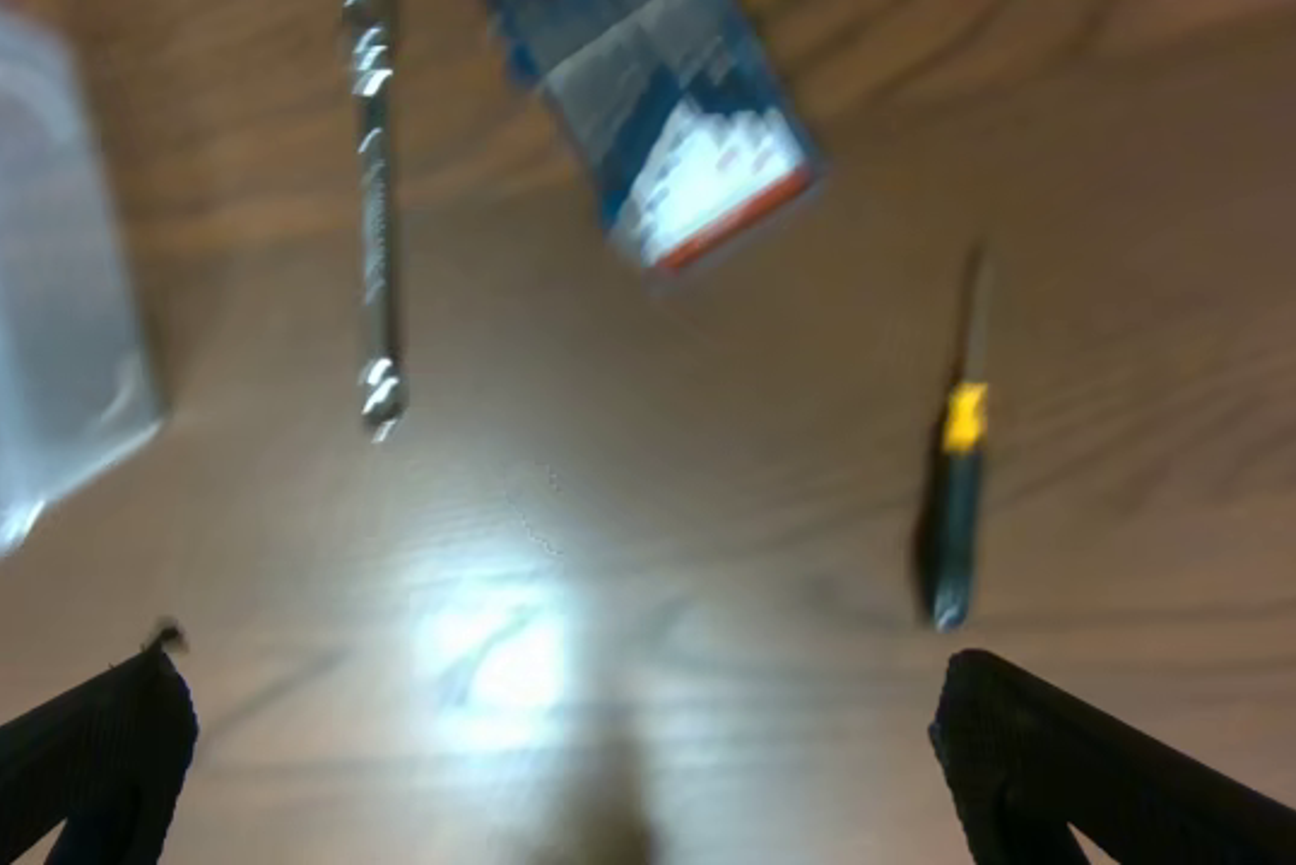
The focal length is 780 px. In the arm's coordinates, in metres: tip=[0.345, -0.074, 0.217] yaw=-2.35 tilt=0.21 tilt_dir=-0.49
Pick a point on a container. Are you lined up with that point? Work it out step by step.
Container: pixel (37, 415)
Where the gripper would land: (594, 388)
Offset right in the picture ≈ -0.174 m
Offset up in the picture ≈ 0.002 m
Picture right, in the arm's axes = (cos(yaw), sin(yaw)) = (cos(-2.35), sin(-2.35)) = (-0.703, -0.711)
Picture up, in the arm's axes = (-sin(yaw), cos(yaw)) = (0.711, -0.703)
Move = offset right * picture right + offset up * picture up = -0.174 * (-0.703, -0.711) + 0.002 * (0.711, -0.703) = (0.124, 0.122) m
Target = tip + move = (0.345, -0.074) + (0.124, 0.122) = (0.469, 0.048) m
Length of the move = sqrt(0.124^2 + 0.122^2) = 0.174 m
Lined up (within 0.02 m)? 0.174 >= 0.02, so no
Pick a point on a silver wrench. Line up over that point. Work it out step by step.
Silver wrench: pixel (384, 379)
Where the gripper would land: (594, 388)
Offset right in the picture ≈ -0.086 m
Offset up in the picture ≈ 0.002 m
Picture right, in the arm's axes = (cos(yaw), sin(yaw)) = (cos(-2.35), sin(-2.35)) = (-0.703, -0.711)
Picture up, in the arm's axes = (-sin(yaw), cos(yaw)) = (0.711, -0.703)
Move = offset right * picture right + offset up * picture up = -0.086 * (-0.703, -0.711) + 0.002 * (0.711, -0.703) = (0.062, 0.060) m
Target = tip + move = (0.345, -0.074) + (0.062, 0.060) = (0.407, -0.014) m
Length of the move = sqrt(0.062^2 + 0.060^2) = 0.086 m
Lined up before moving (within 0.02 m)? 0.086 >= 0.02, so no
